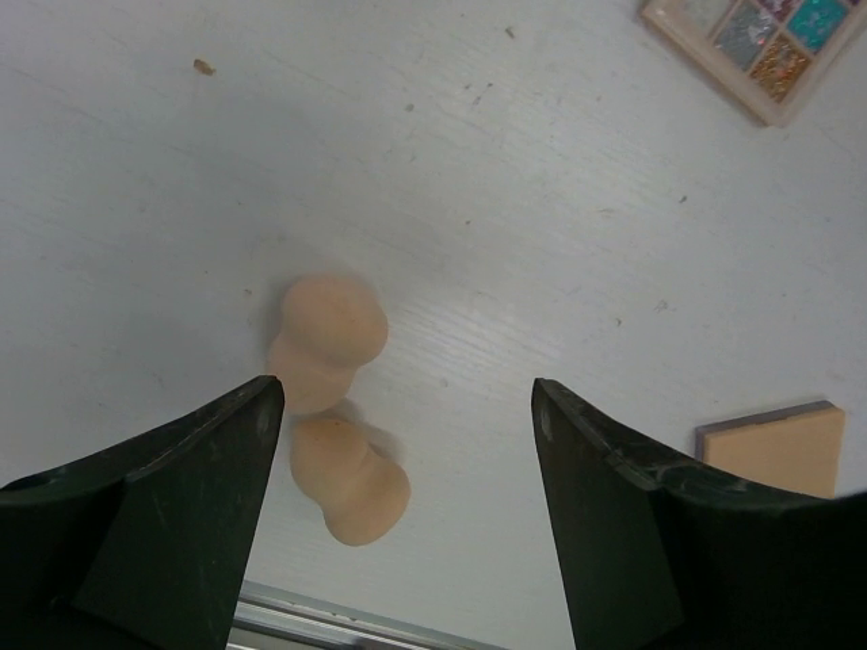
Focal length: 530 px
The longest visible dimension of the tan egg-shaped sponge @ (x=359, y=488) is 5.6 centimeters.
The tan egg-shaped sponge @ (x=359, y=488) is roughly 2.9 centimeters across.
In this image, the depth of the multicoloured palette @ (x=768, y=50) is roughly 19.4 centimeters.
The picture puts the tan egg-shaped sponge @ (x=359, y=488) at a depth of 21.1 centimeters.
